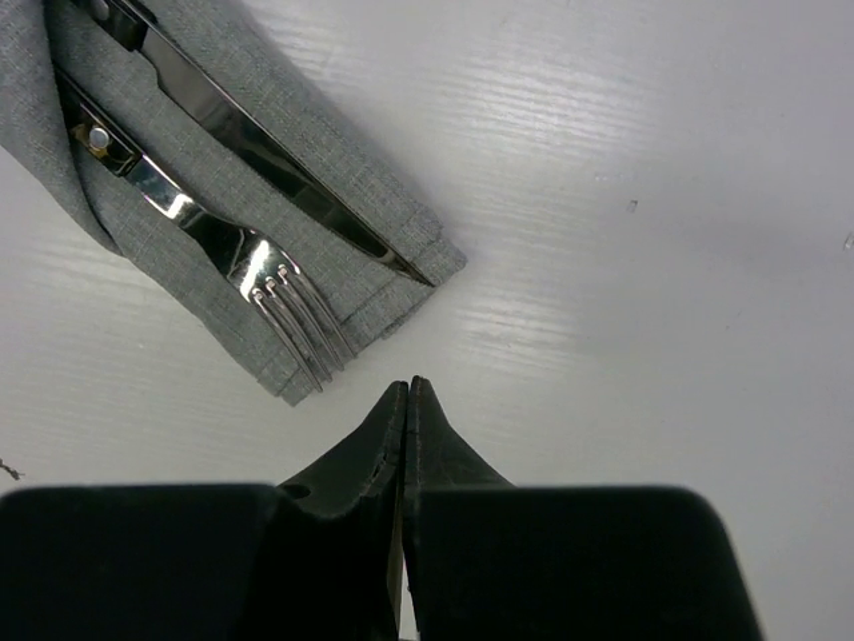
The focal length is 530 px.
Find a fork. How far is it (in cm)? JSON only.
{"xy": [254, 263], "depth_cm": 19.3}
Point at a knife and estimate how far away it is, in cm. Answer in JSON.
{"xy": [131, 26], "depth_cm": 16.0}
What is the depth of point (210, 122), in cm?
17.4
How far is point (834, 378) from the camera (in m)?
0.236
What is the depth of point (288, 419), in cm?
23.0
